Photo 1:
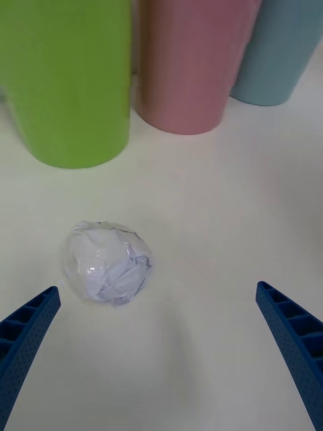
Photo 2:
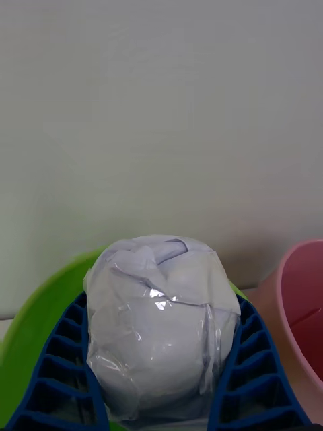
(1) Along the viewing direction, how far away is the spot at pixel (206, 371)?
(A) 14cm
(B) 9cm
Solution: B
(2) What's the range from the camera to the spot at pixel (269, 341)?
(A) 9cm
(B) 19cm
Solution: A
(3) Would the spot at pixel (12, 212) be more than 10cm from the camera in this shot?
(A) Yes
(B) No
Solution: A
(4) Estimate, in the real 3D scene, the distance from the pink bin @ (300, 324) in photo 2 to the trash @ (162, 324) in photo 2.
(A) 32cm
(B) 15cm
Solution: A
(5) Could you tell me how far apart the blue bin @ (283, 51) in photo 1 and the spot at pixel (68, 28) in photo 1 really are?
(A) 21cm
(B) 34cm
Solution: B
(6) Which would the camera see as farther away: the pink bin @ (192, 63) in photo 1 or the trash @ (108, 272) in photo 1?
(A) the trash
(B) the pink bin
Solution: B
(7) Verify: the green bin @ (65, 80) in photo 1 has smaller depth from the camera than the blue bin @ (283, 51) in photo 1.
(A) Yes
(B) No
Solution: A
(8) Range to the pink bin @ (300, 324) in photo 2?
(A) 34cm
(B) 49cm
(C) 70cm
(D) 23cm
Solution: A
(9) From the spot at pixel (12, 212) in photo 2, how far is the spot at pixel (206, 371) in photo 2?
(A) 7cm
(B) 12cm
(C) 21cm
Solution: C
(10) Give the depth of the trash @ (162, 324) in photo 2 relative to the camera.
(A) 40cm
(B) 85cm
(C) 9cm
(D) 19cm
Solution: C
